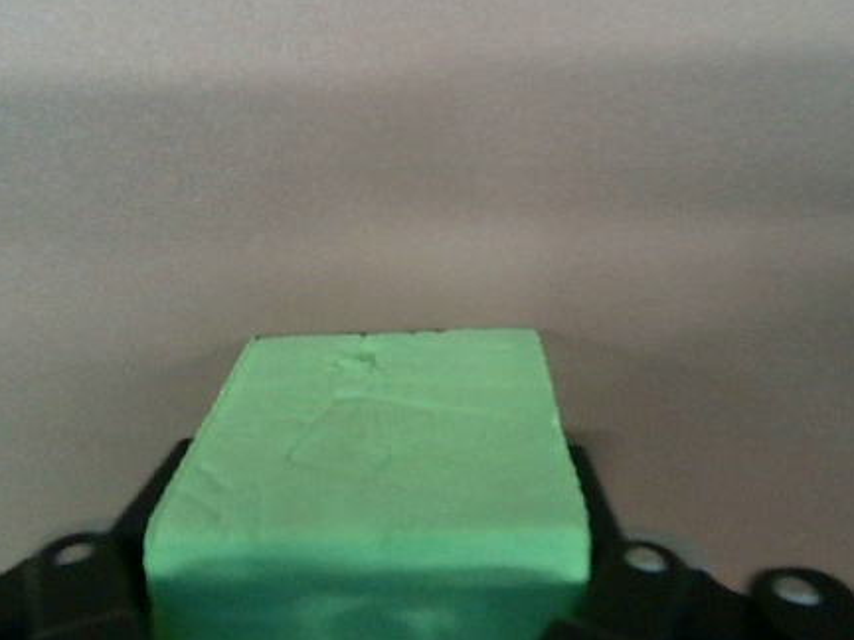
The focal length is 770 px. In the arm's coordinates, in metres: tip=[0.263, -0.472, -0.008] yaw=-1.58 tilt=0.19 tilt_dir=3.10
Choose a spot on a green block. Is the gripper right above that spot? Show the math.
Green block: at (366, 490)
Going straight down, the gripper lands at: (381, 494)
Error right in the image ≈ 0.002 m
Error up in the image ≈ 0.036 m
Image right, in the arm's axes = (cos(yaw), sin(yaw)) = (cos(-1.58), sin(-1.58)) = (-0.009, -1.000)
Image up, in the arm's axes = (-sin(yaw), cos(yaw)) = (1.000, -0.009)
Move = error right * image right + error up * image up = 0.002 * (-0.009, -1.000) + 0.036 * (1.000, -0.009) = (0.036, -0.002) m
Target = tip + move = (0.263, -0.472) + (0.036, -0.002) = (0.299, -0.474) m
Distance to move = sqrt(0.036^2 + (-0.002)^2) = 0.036 m
Lined up (within 0.02 m)? 0.036 >= 0.02, so no
